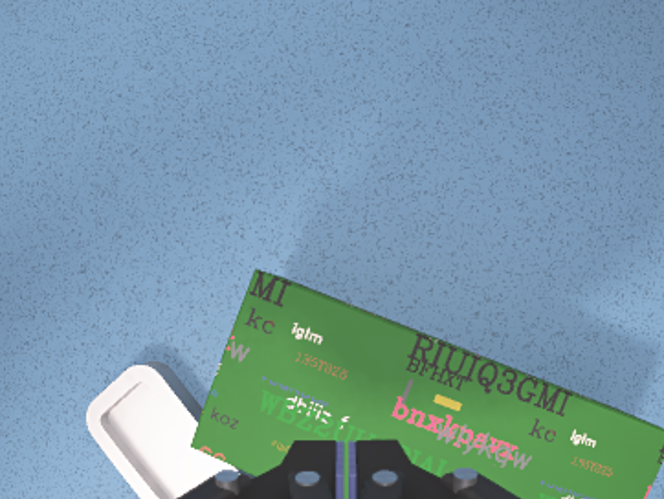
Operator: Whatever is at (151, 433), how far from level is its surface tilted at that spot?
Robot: 0°
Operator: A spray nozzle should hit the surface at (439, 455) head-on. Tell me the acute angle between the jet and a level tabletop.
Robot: 90°
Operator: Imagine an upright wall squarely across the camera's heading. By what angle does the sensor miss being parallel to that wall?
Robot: 83°
